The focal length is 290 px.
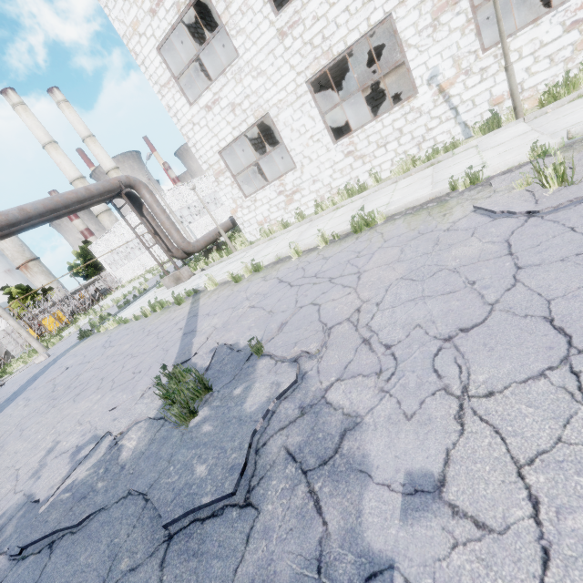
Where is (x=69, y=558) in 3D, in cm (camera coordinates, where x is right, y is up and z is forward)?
(-197, -237, 258)

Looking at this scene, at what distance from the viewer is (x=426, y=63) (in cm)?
813

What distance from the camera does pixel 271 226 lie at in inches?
488

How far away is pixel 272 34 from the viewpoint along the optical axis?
30.0 ft

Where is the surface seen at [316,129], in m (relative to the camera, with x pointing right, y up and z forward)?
(0.87, 5.64, 10.16)

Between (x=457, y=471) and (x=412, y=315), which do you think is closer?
(x=457, y=471)

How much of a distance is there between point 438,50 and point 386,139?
2423 mm

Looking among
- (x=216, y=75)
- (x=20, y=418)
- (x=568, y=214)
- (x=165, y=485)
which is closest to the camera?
(x=165, y=485)

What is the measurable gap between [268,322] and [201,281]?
757cm

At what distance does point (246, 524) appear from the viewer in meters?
2.00

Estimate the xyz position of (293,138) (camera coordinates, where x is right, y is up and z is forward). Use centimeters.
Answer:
(8, 556, 1062)

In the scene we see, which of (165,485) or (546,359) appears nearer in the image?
(546,359)

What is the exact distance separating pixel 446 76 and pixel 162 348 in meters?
10.4

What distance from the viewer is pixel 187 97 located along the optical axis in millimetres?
11383

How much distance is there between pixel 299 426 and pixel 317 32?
10.8 meters

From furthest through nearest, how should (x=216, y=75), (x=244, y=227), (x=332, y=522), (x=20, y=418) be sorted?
(x=216, y=75) → (x=244, y=227) → (x=20, y=418) → (x=332, y=522)

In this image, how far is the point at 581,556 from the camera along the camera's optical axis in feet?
3.81

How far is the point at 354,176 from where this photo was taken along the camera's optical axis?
1051 centimetres

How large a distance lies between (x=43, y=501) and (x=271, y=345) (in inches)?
132

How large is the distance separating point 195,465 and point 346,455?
1467 mm

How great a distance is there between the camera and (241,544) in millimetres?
1903

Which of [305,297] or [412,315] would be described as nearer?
[412,315]

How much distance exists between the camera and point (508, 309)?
2408mm
